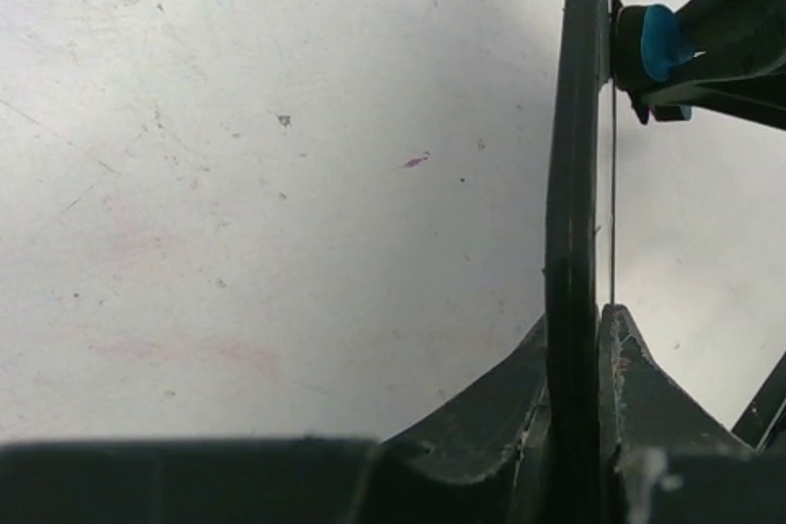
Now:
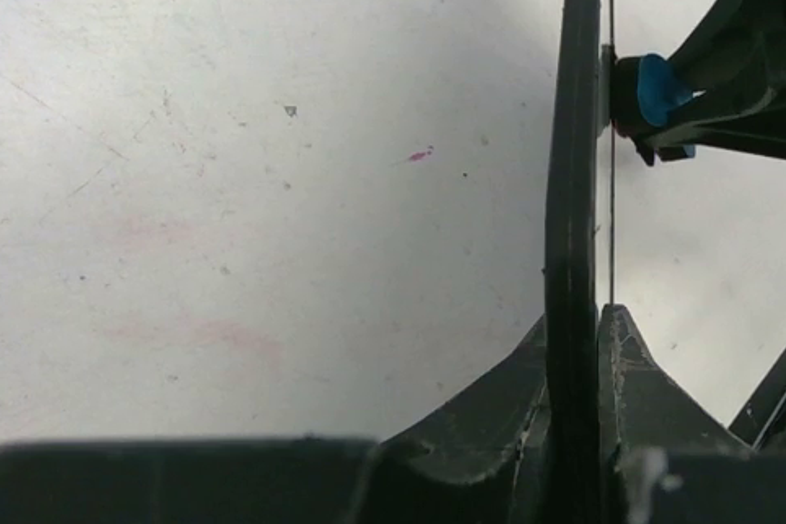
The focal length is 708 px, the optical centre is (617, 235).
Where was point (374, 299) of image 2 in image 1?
[373, 308]
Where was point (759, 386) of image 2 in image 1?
[763, 384]
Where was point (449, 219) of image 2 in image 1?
[447, 225]
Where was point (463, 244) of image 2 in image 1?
[462, 249]
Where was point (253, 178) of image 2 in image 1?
[248, 189]
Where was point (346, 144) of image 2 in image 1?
[341, 152]
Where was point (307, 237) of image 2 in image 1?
[304, 247]
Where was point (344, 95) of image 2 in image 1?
[339, 103]
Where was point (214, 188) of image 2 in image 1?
[208, 200]
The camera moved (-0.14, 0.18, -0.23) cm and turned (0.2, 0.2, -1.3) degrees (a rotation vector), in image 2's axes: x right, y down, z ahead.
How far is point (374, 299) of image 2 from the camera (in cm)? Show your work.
Match in image 1: (373, 308)
Lens distortion: small
Corrected for the turn = (373, 308) rotated by (-0.2, -0.2, 1.3) degrees = (369, 305)
Shift in y = 305 - 299 = 6 px, too small to triangulate
Depth ~ 25.4 cm
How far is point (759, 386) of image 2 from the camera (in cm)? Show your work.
Match in image 1: (763, 384)
Lens distortion: small
Corrected for the turn = (763, 384) rotated by (-0.2, -0.2, 1.3) degrees = (757, 390)
Shift in y = 390 - 386 = 4 px, too small to triangulate
Depth ~ 44.3 cm
